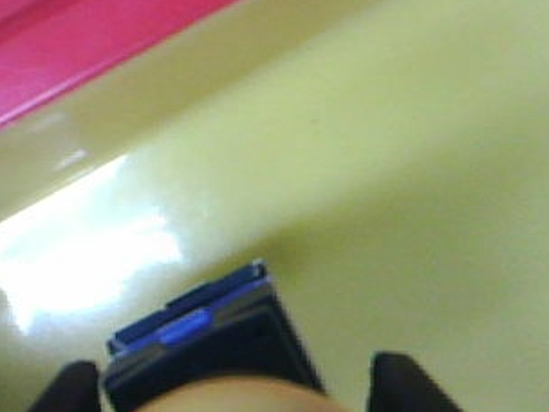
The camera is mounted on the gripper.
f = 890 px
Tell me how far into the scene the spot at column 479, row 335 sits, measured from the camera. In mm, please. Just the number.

194

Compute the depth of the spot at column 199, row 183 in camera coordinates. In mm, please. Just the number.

192

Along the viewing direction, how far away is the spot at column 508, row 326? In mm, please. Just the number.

194

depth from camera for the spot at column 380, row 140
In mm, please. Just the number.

192

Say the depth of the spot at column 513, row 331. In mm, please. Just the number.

194

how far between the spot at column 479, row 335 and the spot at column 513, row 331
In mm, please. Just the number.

7

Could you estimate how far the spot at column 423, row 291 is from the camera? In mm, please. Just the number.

193

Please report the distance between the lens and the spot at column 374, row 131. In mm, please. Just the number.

192

